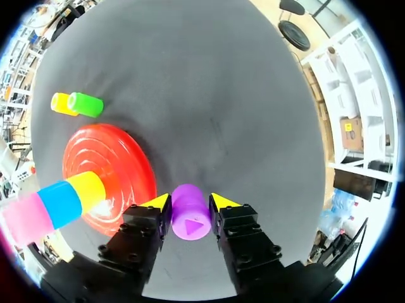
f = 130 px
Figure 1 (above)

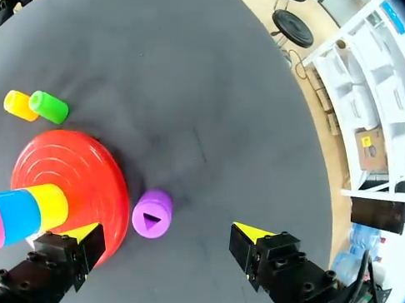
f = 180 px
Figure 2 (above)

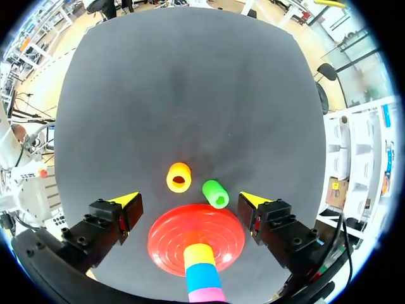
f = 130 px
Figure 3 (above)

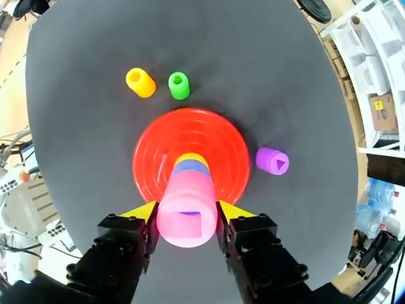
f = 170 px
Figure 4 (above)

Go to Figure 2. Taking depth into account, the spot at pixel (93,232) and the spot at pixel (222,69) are 22.0 centimetres apart.
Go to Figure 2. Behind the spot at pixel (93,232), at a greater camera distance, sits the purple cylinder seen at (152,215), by 5.1 centimetres.
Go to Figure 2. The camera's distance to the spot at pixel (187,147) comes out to 19.1 centimetres.
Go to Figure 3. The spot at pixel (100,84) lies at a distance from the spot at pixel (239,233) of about 36.2 centimetres.
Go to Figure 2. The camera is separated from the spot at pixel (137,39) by 19.5 centimetres.
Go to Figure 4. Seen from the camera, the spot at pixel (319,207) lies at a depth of 27.8 centimetres.
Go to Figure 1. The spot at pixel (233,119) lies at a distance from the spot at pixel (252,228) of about 12.2 centimetres.
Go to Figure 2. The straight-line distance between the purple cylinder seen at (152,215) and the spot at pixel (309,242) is 24.3 centimetres.
